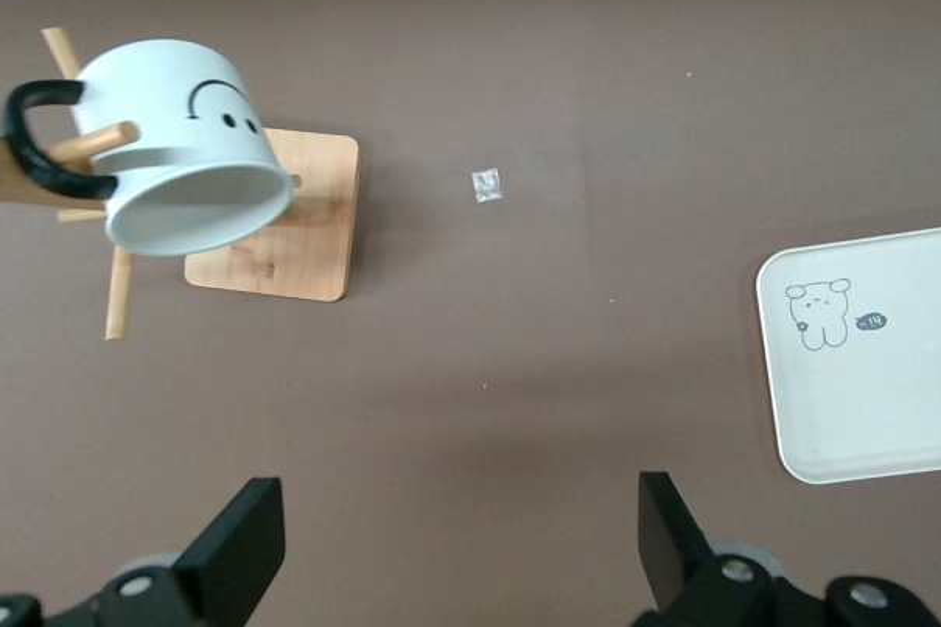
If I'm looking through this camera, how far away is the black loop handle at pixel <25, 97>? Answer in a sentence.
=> From the look of it, the black loop handle at pixel <25, 97> is 27.8 cm from the camera.
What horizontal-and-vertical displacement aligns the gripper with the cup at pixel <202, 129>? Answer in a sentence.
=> The gripper is lined up with the cup at pixel <202, 129> once it moves 14.8 cm to the left and 11.7 cm up.
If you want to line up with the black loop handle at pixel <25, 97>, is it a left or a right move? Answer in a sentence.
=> The lateral correction needed for the black loop handle at pixel <25, 97> is to the left.
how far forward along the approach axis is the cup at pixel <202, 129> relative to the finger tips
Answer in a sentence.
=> For the fingertips to be even with the cup at pixel <202, 129>, the arm must advance 16.2 cm.
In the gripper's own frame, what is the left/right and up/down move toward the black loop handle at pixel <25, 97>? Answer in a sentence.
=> The sideways and vertical offset from the gripper's axis to the black loop handle at pixel <25, 97> is 21.1 cm to the left and 12.8 cm up.
